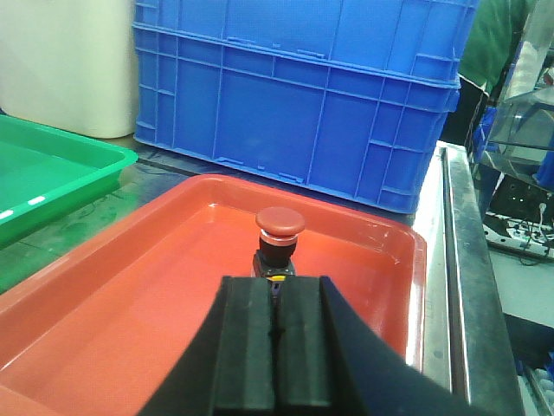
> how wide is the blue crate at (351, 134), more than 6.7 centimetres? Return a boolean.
True
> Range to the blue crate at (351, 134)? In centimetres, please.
52.0 centimetres.
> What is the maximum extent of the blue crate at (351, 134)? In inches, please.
15.6 inches, roughly.
